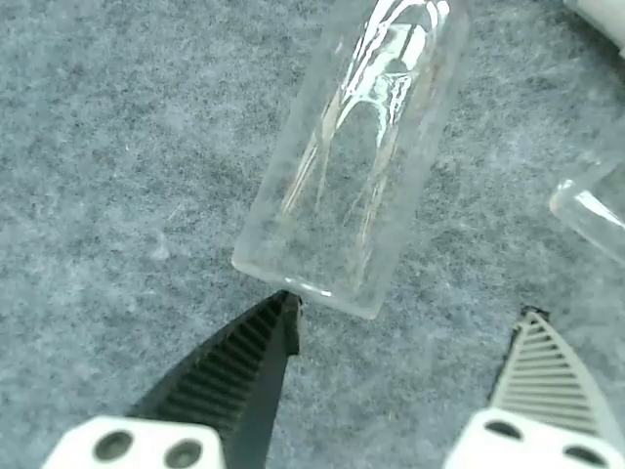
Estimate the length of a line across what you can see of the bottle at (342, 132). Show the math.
Real span ≈ 5.0 cm
Edge pixels: (290, 111), (431, 168)
Apparent span = √((431 − 290)² + (168 − 111)²) = 152 px
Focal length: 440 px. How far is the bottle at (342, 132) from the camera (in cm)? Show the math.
Distance = focal length × real span ÷ apparent span = 440 × 5.0 ÷ 152 = 14.5 cm
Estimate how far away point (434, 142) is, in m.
0.141
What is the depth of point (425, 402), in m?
0.132
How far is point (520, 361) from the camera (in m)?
0.099
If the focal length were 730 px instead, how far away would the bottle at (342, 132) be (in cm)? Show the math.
Distance = focal length × real span ÷ apparent span = 730 × 5.0 ÷ 152 = 24.0 cm
